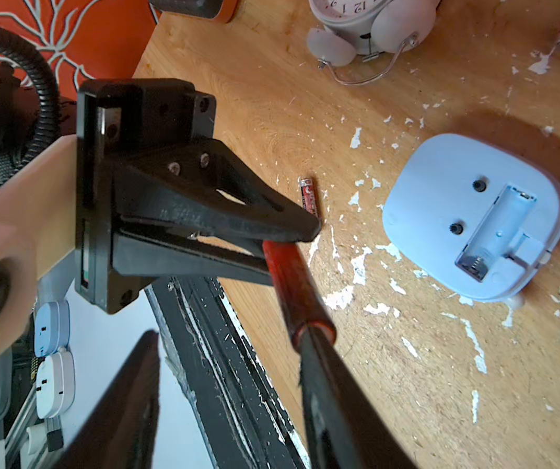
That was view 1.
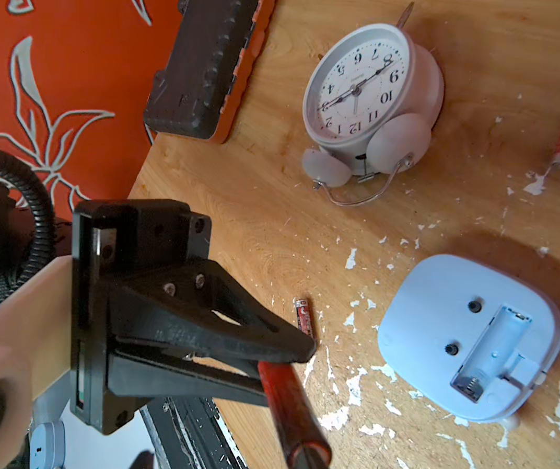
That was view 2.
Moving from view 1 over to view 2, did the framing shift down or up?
up
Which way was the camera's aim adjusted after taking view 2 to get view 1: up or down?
down
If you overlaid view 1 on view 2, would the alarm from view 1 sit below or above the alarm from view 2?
above
